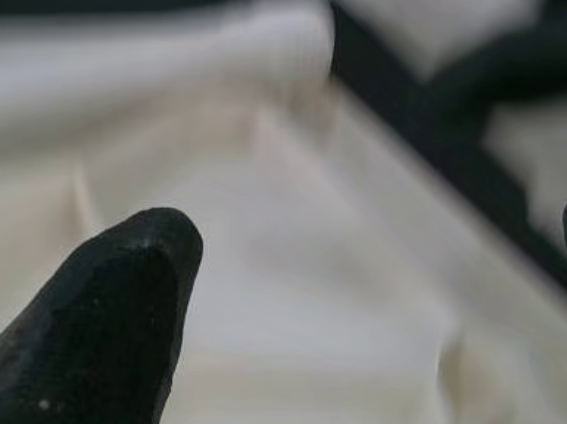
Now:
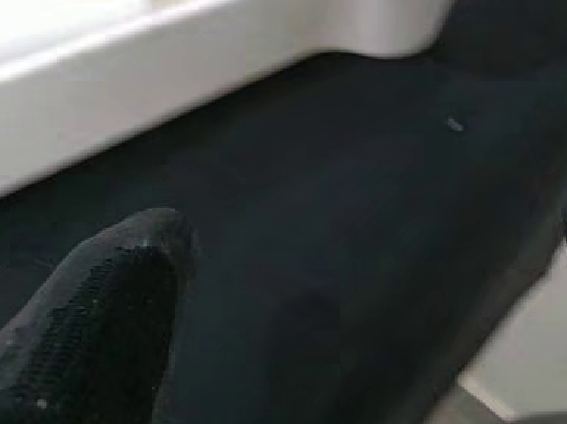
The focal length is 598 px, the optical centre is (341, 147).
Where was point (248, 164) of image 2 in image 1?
out of view
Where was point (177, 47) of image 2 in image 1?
out of view
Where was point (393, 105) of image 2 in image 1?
out of view
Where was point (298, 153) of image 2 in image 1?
out of view
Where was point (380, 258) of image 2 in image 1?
out of view
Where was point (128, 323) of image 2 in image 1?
on the gripper
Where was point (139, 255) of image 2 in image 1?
on the gripper
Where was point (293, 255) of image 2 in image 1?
out of view
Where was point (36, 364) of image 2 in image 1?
on the gripper
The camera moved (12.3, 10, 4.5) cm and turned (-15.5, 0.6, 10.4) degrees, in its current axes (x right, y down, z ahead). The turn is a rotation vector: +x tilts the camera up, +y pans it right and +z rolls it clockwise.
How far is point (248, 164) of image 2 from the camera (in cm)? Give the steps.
In image 1: out of view, so can't triangulate
Depth by eye ≈ 20.2 cm
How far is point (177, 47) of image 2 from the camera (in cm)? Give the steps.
In image 1: out of view, so can't triangulate
Depth by eye ≈ 18.1 cm
